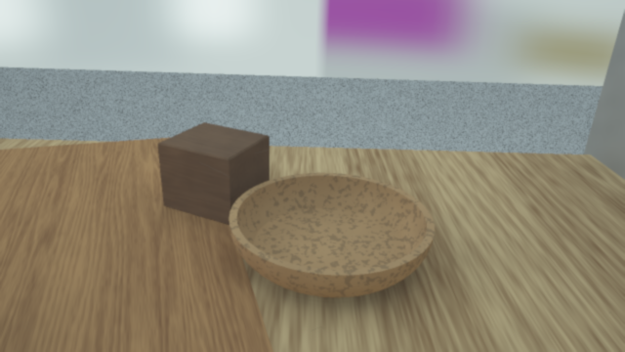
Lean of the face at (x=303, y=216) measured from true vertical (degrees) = 90
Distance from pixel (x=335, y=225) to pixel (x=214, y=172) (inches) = 3.6
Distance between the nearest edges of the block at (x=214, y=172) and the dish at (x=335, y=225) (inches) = 0.4
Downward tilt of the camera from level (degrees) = 25
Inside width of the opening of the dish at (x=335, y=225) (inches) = 4.8
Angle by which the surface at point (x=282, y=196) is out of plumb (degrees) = 24
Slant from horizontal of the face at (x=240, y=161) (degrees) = 90
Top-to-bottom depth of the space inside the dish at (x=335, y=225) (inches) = 0.9
